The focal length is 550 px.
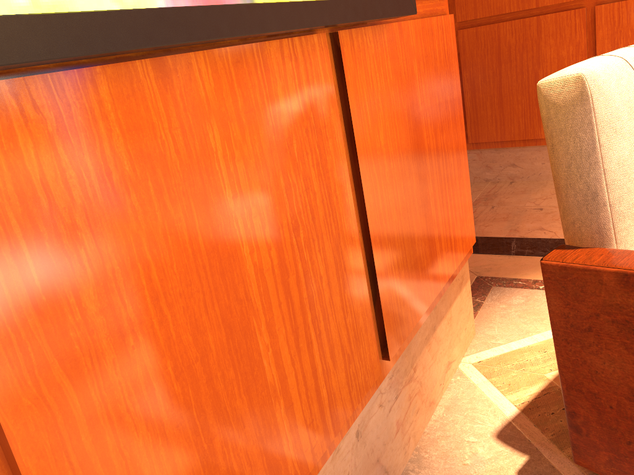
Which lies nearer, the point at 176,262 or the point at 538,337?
the point at 176,262

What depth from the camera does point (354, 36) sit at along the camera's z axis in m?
1.13

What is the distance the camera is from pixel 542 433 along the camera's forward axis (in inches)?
59.0

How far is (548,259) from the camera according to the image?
1203 mm

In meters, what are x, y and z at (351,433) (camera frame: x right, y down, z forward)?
(0.08, 0.48, 1.21)

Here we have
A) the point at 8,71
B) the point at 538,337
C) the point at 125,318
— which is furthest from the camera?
the point at 538,337

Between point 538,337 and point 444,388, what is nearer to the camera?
point 444,388

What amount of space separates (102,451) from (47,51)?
437 mm

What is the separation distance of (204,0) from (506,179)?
343 centimetres

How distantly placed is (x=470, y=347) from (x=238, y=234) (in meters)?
1.38

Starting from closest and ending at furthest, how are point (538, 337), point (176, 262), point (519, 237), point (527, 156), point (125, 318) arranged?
point (125, 318) < point (176, 262) < point (538, 337) < point (519, 237) < point (527, 156)

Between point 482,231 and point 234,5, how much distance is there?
2505 millimetres

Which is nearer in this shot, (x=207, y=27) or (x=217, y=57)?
(x=207, y=27)

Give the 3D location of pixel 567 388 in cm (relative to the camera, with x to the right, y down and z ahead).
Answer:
(58, 40, 126)

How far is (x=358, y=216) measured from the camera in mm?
1195

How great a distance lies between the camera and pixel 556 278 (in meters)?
1.19

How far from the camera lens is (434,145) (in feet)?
5.05

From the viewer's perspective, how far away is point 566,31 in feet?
10.7

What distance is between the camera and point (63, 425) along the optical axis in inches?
23.0

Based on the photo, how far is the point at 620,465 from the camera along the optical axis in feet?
4.01

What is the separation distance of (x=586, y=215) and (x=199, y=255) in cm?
87

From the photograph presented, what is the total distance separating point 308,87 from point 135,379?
22.7 inches

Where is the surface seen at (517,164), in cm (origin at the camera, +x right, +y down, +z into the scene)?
(136, -35, 371)
